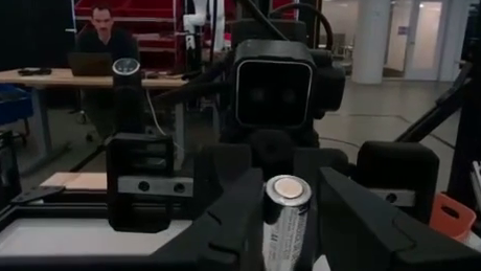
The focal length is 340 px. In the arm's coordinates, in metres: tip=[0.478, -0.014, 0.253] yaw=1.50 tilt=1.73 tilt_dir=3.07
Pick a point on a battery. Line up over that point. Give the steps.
Battery: at (288, 188)
Where the gripper would land: (286, 244)
Offset right in the picture ≈ -0.001 m
Offset up in the picture ≈ -0.005 m, ignoring height (the point only appears above the landing spot because of the viewpoint)
Picture right, in the arm's axes = (cos(yaw), sin(yaw)) = (cos(1.50), sin(1.50)) = (0.071, 0.997)
Picture up, in the arm's axes = (-sin(yaw), cos(yaw)) = (-0.997, 0.071)
Move = offset right · picture right + offset up · picture up = -0.001 · (0.071, 0.997) + (-0.005) · (-0.997, 0.071) = (0.005, -0.001) m
New position = tip + move = (0.478, -0.014) + (0.005, -0.001) = (0.483, -0.015) m
Length of the move = √(0.005² + (-0.001)²) = 0.005 m
Lined up already (within 0.02 m)? 0.005 < 0.02, so yes
